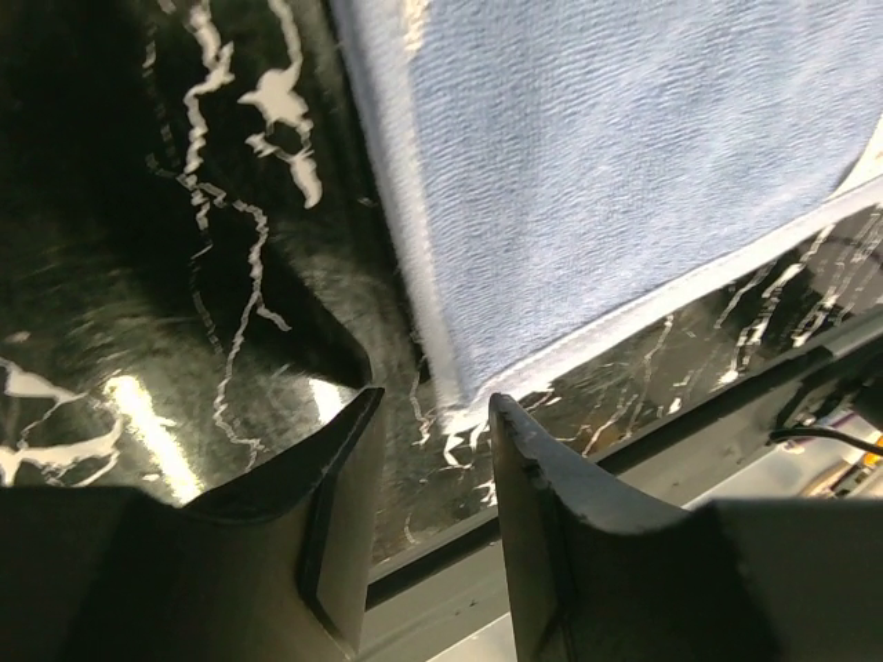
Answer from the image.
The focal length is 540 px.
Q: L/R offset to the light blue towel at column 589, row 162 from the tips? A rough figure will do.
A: 4 centimetres to the right, approximately.
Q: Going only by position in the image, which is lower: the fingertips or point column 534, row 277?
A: The fingertips are lower in the image.
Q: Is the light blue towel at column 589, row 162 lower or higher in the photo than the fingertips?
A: The light blue towel at column 589, row 162 is higher in the photo.
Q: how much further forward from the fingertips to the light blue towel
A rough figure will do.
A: The light blue towel is 4 centimetres ahead.
